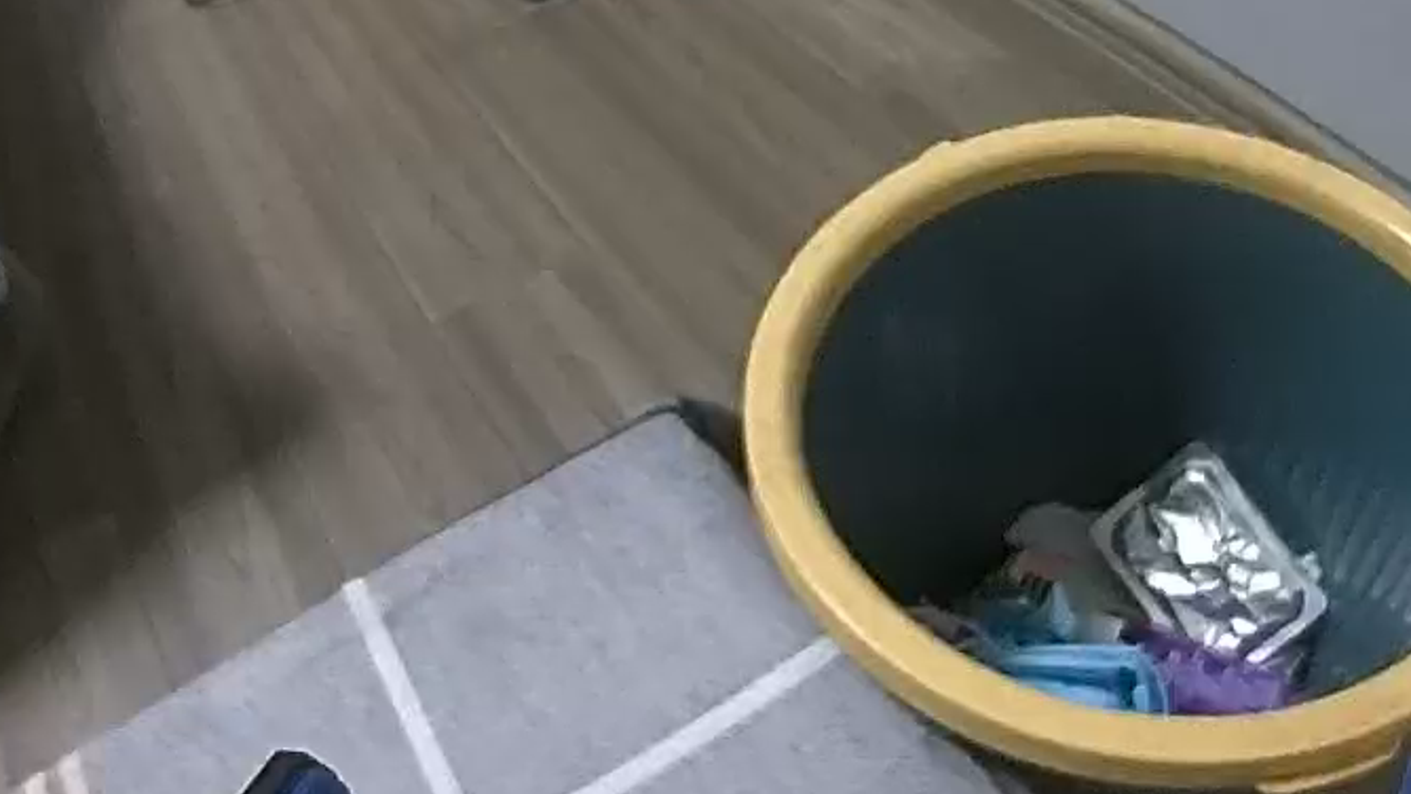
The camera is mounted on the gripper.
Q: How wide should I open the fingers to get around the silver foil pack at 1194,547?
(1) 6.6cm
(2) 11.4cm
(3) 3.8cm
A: 1
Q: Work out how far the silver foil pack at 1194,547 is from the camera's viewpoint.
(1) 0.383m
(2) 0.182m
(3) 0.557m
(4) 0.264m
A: 3
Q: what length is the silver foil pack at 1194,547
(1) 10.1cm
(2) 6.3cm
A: 1
